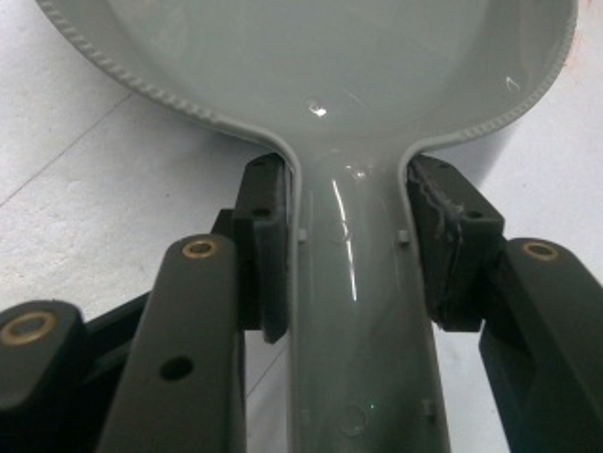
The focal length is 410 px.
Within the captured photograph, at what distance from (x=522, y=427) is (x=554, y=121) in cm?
14.3

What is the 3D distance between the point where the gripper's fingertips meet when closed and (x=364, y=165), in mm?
16

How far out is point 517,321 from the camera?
0.068 metres

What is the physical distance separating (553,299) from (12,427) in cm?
7.8

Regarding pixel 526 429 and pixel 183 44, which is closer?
pixel 526 429

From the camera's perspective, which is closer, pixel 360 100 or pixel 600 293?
pixel 600 293

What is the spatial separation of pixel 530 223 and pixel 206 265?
131mm

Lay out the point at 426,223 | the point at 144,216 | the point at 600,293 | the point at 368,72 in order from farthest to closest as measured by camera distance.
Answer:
the point at 368,72, the point at 144,216, the point at 426,223, the point at 600,293

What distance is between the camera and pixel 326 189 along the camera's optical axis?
0.355 feet

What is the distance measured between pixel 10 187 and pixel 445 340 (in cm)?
14.7

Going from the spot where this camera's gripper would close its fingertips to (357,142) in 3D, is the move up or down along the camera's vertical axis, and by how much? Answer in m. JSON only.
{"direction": "up", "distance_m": 0.021}

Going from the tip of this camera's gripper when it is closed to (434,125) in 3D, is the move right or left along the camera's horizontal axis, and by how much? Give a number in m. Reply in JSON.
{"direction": "right", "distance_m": 0.033}

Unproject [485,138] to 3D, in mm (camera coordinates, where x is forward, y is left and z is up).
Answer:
(158, -73, 35)

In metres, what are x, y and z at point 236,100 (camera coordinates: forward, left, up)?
(0.139, 0.022, 0.042)

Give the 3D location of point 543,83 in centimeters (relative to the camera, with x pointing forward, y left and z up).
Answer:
(12.2, -7.4, 4.4)

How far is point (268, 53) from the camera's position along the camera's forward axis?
0.482 ft

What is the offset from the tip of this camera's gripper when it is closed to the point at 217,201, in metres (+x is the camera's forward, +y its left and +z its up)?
(0.029, 0.037, 0.004)

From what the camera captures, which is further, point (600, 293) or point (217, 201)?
point (217, 201)

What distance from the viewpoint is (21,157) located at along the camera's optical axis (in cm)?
13.0

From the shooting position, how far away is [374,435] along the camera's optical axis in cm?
8.3

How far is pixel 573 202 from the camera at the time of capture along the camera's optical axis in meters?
0.158

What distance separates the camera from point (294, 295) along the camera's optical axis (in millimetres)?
94

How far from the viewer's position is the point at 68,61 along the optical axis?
139 mm

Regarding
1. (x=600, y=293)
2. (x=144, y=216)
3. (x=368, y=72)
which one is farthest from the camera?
(x=368, y=72)

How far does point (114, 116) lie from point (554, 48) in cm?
14.7

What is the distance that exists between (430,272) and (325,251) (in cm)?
2.5

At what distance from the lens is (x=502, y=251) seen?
78 millimetres
